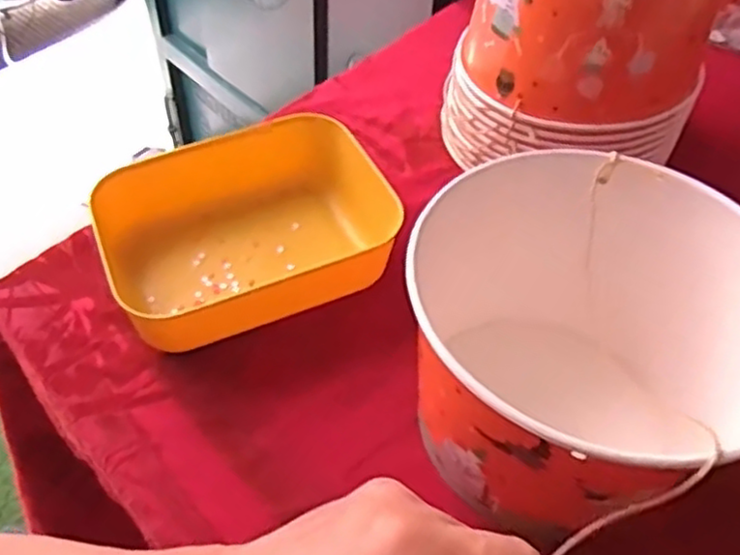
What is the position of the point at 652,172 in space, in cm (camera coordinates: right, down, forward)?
(13.4, -5.3, 36.9)

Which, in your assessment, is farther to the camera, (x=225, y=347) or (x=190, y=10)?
(x=190, y=10)

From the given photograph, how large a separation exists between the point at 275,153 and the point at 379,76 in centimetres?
16.9

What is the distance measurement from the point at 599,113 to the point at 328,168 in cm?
18.3

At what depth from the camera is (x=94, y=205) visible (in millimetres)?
455

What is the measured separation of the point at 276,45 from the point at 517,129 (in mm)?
976

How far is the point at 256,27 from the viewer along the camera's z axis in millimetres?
1326

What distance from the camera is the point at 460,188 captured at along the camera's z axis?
0.38 m

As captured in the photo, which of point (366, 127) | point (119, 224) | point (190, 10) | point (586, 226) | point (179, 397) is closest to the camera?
point (586, 226)

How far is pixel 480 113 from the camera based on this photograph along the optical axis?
0.51 metres

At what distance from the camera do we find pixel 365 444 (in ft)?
1.38

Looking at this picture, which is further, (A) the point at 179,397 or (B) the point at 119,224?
(B) the point at 119,224

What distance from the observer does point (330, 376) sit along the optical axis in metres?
0.44

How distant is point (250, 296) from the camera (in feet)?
1.36

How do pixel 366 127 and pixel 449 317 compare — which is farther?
pixel 366 127

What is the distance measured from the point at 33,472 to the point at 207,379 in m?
0.27

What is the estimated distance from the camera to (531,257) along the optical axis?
0.39 meters

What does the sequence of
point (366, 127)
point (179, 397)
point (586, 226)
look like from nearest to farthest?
point (586, 226), point (179, 397), point (366, 127)

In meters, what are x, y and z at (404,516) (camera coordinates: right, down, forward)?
(0.009, 0.072, 0.225)

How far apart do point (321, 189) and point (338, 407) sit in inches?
6.89

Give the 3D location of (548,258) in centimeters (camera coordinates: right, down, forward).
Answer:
(8.9, -1.1, 38.5)

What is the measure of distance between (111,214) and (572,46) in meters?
0.32

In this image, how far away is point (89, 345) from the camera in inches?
17.25
